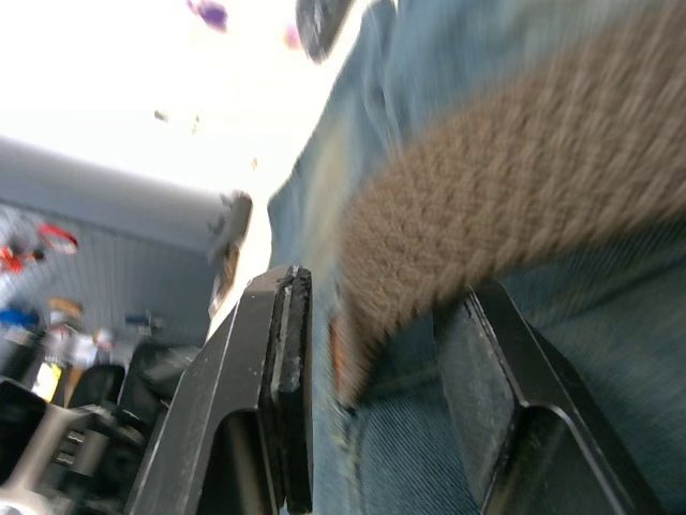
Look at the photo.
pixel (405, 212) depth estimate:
8 centimeters
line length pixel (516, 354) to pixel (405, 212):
3 centimeters
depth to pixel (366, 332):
8 centimeters
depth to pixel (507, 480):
6 centimeters
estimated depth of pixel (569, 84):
6 centimeters
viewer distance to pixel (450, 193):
7 centimeters
